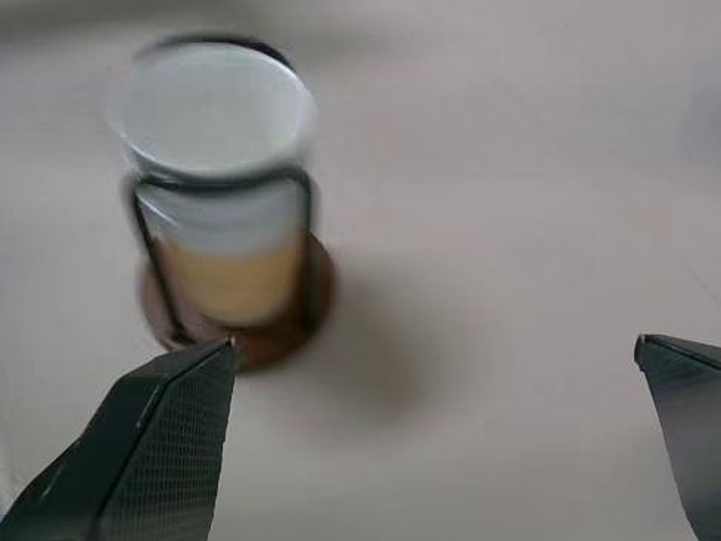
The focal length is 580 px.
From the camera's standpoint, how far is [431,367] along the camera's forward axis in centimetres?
29.3

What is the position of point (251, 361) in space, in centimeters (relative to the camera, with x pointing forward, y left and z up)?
(28.4, 5.3, -4.5)

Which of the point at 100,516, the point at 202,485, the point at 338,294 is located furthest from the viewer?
the point at 338,294

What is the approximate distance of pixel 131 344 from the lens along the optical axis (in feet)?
0.938

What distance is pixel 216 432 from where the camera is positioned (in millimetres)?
91

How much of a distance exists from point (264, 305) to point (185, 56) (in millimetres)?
118

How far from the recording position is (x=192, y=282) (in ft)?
0.866

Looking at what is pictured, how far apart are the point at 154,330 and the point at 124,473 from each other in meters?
0.241

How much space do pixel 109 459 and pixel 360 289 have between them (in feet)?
0.835

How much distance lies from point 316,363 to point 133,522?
8.92 inches

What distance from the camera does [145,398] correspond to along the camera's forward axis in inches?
2.85

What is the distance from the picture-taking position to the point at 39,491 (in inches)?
2.39

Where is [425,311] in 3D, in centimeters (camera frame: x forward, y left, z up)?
(31.3, -3.5, -2.2)

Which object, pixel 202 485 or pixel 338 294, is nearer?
pixel 202 485

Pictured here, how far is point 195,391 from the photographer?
0.082 metres

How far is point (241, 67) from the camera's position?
220 mm

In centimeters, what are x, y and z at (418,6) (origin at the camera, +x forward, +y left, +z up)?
(49.6, -4.9, 22.1)

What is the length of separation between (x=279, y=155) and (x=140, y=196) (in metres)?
0.053

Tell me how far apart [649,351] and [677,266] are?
0.301m

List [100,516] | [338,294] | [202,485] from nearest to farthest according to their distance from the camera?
[100,516] < [202,485] < [338,294]

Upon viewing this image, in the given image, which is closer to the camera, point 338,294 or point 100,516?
point 100,516

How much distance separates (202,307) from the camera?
11.08 inches
